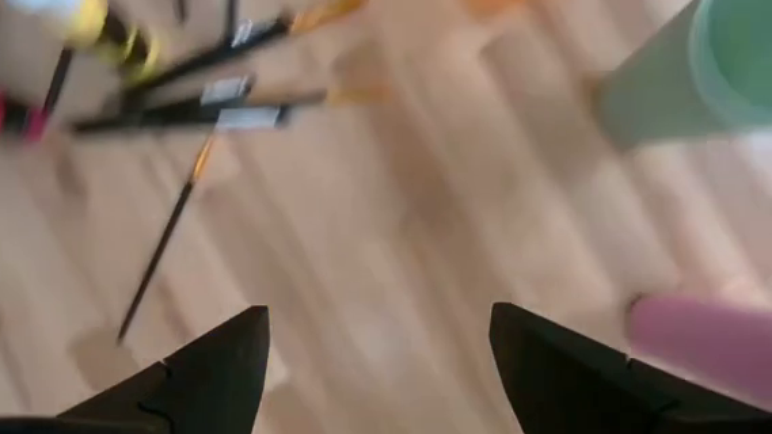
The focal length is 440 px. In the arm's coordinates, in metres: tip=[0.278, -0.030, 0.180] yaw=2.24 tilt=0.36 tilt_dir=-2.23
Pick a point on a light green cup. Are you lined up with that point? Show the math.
Light green cup: pixel (688, 88)
Spot straight below the gripper: (388, 266)
Gap right in the image ≈ 0.146 m
Gap up in the image ≈ 0.093 m
Image right, in the arm's axes = (cos(yaw), sin(yaw)) = (cos(2.24), sin(2.24)) = (-0.620, 0.784)
Image up, in the arm's axes = (-sin(yaw), cos(yaw)) = (-0.784, -0.620)
Move = gap right × image right + gap up × image up = 0.146 × (-0.620, 0.784) + 0.093 × (-0.784, -0.620) = (-0.163, 0.057) m
New position = tip + move = (0.278, -0.030) + (-0.163, 0.057) = (0.115, 0.027) m
Length of the move = √((-0.163)² + 0.057²) = 0.173 m
Lined up (within 0.02 m)? 0.173 ≥ 0.02, so no
